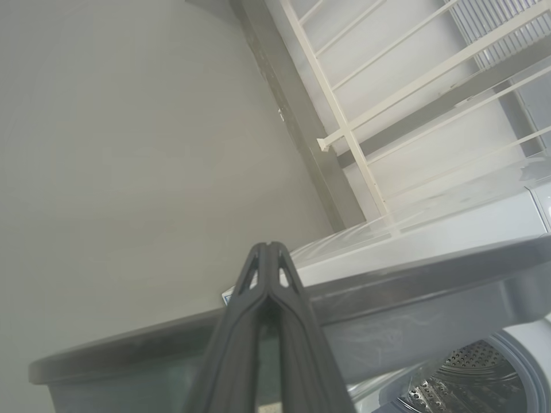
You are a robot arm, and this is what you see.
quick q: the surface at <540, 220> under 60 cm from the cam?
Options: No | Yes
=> Yes
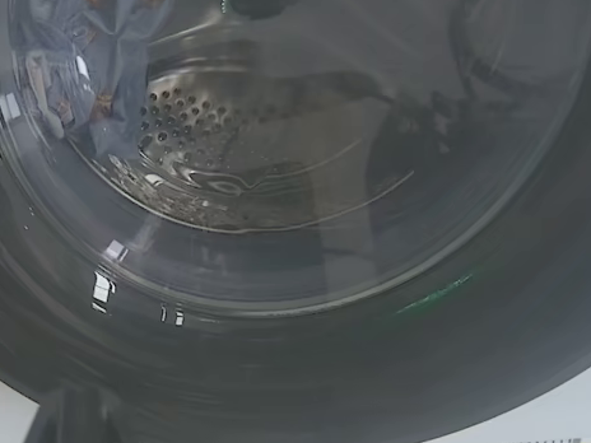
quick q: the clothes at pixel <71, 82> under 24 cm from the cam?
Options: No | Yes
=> No
